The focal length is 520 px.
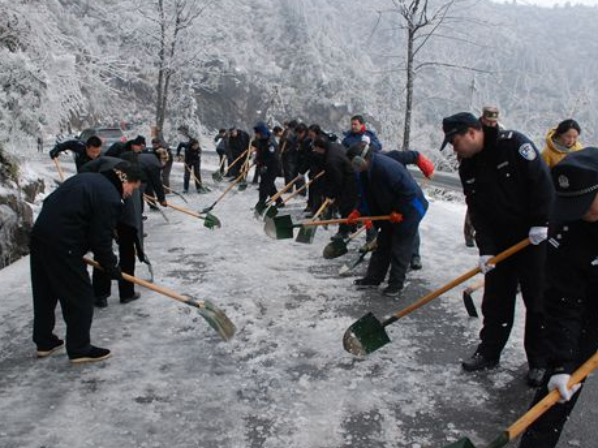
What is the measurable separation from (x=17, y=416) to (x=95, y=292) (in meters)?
2.01

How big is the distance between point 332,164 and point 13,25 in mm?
6707

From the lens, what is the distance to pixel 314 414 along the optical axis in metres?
3.16

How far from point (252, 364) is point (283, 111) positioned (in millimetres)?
36735

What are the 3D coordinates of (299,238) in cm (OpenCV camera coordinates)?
(0, 21, 719)

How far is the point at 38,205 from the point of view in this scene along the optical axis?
8.45 meters

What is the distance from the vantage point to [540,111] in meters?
68.0

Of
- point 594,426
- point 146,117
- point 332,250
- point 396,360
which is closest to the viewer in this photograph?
point 594,426

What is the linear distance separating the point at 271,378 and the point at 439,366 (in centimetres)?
126

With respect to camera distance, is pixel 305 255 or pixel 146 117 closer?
pixel 305 255

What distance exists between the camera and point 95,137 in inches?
246

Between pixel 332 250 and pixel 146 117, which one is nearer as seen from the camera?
pixel 332 250

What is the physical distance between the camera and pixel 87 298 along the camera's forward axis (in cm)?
366

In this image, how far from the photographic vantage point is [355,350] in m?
3.87

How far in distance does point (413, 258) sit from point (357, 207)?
0.95 m

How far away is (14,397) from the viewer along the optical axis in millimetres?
3292

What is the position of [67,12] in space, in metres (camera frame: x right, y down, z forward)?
(-14.03, -12.80, 30.77)

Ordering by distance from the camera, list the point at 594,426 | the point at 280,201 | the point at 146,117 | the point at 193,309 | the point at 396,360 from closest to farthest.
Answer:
the point at 594,426
the point at 396,360
the point at 193,309
the point at 280,201
the point at 146,117

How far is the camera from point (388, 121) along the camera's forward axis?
45.9 m

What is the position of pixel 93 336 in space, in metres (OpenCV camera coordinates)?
(-1.72, 0.94, 4.25)

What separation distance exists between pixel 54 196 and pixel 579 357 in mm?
3379

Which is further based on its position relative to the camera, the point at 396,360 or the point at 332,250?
the point at 332,250

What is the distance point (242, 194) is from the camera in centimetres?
1261
